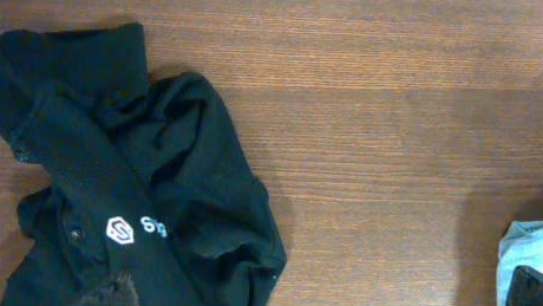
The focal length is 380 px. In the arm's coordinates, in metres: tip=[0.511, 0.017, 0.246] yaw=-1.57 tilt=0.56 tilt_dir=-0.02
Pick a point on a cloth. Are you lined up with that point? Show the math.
Cloth: pixel (150, 210)
Where the gripper would land: (320, 218)
Gap right in the picture ≈ -0.128 m
Gap up in the picture ≈ 0.008 m
Picture right, in the arm's axes = (cos(yaw), sin(yaw)) = (cos(-1.57), sin(-1.57)) = (0.001, -1.000)
Picture up, in the arm's axes = (-sin(yaw), cos(yaw)) = (1.000, 0.001)
Move = gap right * picture right + gap up * picture up = -0.128 * (0.001, -1.000) + 0.008 * (1.000, 0.001) = (0.008, 0.128) m
New position = tip + move = (0.511, 0.017) + (0.008, 0.128) = (0.519, 0.145) m
Length of the move = sqrt(0.008^2 + 0.128^2) = 0.128 m
Lined up (within 0.02 m)? 0.128 >= 0.02, so no
